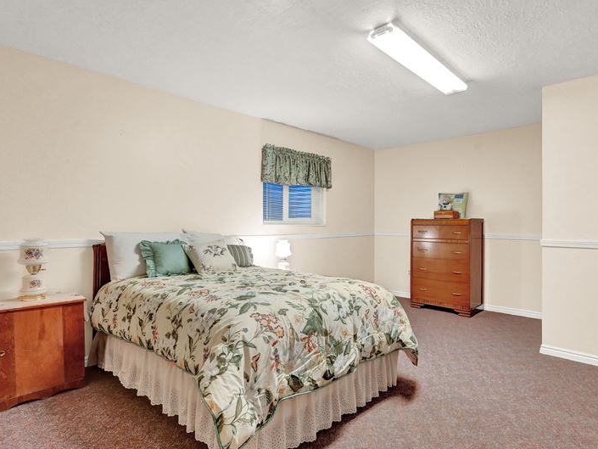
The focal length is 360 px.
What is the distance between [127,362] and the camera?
2.59 metres

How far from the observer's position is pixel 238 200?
4.17m

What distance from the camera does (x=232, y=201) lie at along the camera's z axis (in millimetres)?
4110

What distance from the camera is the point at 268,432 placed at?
5.64ft

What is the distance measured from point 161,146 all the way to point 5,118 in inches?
44.4

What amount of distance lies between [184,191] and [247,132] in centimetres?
106

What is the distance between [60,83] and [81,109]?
214mm

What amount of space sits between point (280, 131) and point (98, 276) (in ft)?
8.64

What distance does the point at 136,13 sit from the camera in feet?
7.52

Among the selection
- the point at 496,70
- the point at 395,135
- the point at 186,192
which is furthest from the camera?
the point at 395,135

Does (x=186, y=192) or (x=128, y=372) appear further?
(x=186, y=192)

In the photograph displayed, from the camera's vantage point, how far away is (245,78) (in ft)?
10.5

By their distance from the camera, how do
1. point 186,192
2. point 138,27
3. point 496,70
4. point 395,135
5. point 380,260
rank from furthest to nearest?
point 380,260 → point 395,135 → point 186,192 → point 496,70 → point 138,27

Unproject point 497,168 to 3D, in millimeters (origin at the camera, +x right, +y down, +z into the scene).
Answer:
(2657, -742, 4634)

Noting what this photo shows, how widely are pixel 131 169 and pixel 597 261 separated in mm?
4111

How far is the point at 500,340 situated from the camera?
344 centimetres

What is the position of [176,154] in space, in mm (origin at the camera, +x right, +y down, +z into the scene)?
(-1192, -685, 3640)

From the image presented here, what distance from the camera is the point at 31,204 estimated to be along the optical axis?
2821 mm

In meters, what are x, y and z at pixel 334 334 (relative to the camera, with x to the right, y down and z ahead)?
(0.21, 0.64, 2.04)

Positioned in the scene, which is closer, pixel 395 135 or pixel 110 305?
pixel 110 305

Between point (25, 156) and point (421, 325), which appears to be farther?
point (421, 325)

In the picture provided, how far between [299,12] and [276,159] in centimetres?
234

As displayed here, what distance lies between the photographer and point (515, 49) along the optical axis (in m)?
2.55
